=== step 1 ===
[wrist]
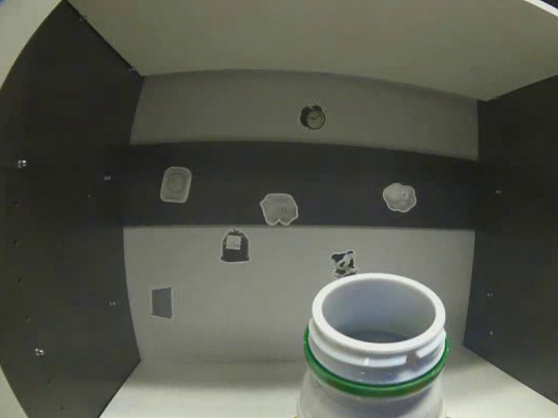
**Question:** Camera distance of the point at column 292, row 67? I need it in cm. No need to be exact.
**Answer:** 41 cm

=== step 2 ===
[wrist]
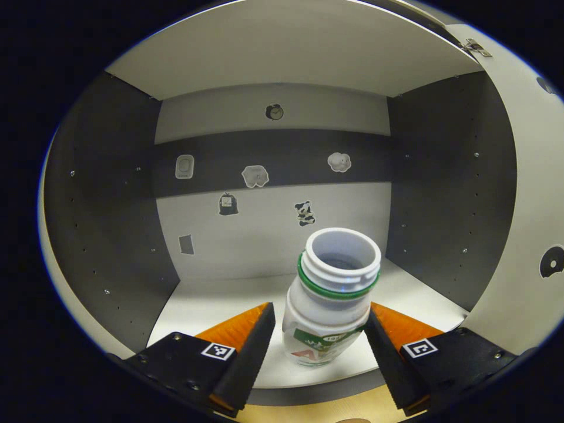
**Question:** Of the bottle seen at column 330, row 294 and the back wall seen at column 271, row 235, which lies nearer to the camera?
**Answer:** the bottle

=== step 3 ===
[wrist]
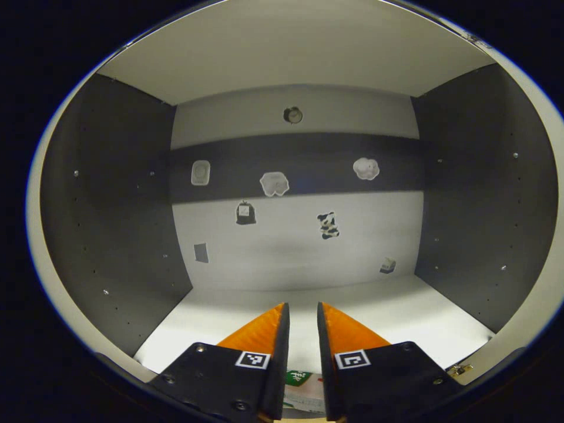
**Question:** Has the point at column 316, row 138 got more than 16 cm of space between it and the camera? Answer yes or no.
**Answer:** yes

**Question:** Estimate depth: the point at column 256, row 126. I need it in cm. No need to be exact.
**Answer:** 29 cm

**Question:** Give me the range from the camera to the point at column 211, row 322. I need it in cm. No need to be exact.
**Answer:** 25 cm

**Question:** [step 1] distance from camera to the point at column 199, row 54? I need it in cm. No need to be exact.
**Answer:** 36 cm

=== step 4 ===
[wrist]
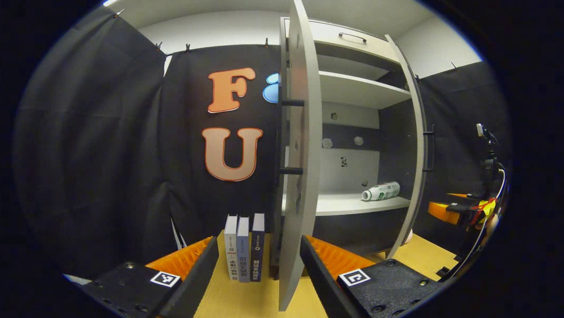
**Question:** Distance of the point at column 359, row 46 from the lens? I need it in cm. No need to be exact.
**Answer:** 42 cm

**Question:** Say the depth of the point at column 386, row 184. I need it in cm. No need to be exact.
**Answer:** 56 cm

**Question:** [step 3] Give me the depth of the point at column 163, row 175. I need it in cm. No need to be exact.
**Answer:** 29 cm

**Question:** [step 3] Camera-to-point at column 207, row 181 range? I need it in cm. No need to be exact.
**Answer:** 31 cm

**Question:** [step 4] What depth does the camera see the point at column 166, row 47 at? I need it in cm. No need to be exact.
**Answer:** 66 cm

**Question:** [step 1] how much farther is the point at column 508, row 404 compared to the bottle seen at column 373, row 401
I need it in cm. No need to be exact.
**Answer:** 16 cm

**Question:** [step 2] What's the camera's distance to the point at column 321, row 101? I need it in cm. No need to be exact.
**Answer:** 30 cm

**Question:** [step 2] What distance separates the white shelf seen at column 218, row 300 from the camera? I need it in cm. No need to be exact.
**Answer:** 30 cm

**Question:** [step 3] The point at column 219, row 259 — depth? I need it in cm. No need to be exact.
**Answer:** 34 cm

